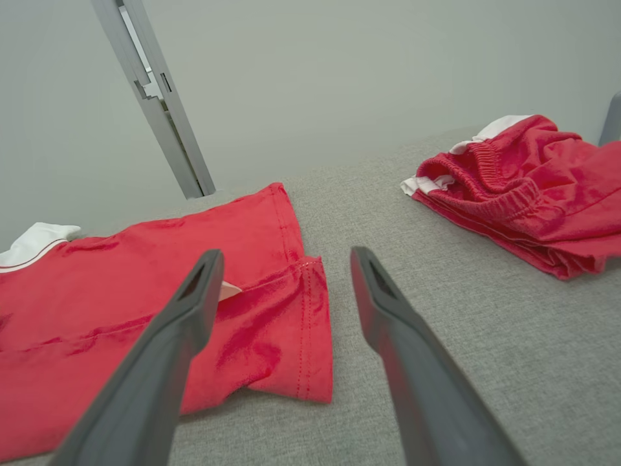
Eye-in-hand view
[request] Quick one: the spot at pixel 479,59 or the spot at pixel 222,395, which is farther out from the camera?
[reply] The spot at pixel 479,59
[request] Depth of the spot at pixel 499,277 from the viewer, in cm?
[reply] 22.0 centimeters
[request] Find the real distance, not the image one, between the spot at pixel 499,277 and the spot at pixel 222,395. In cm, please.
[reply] 18.6 centimeters
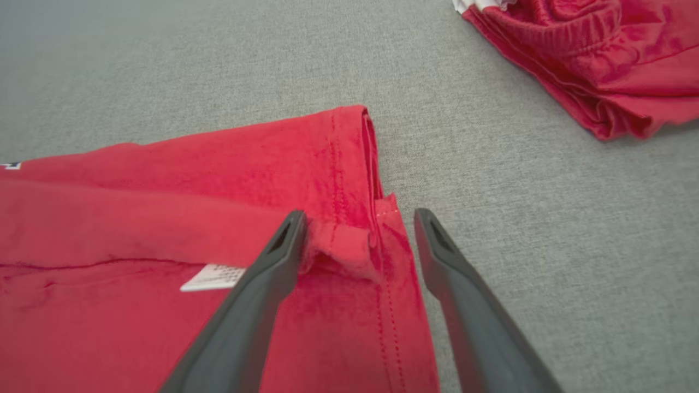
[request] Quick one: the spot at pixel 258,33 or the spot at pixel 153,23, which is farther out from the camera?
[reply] The spot at pixel 153,23
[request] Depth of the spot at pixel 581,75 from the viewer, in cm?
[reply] 13.7 centimeters
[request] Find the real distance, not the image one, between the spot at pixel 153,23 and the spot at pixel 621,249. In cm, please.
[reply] 38.9 centimeters
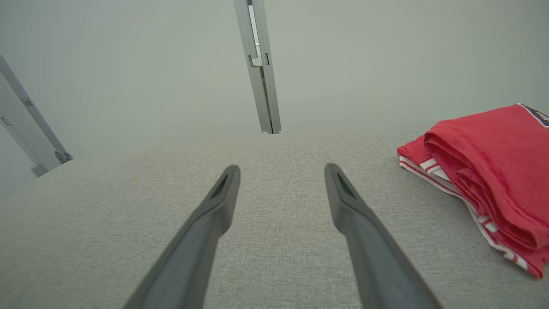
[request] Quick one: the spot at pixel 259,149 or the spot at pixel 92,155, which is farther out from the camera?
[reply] The spot at pixel 92,155
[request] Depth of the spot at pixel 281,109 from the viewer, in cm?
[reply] 73.5 centimeters
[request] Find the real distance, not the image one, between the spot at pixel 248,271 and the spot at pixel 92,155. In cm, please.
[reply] 57.6 centimeters
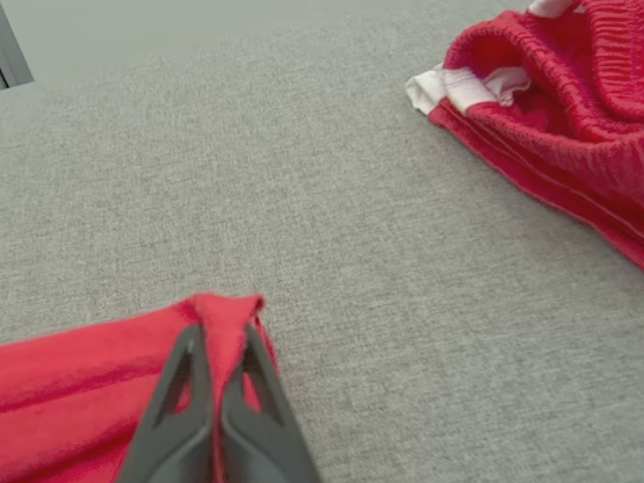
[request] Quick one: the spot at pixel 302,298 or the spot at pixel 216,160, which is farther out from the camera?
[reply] The spot at pixel 216,160
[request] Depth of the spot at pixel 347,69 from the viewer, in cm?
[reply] 29.1 centimeters
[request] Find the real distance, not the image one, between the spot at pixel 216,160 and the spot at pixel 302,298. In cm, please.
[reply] 8.5 centimeters
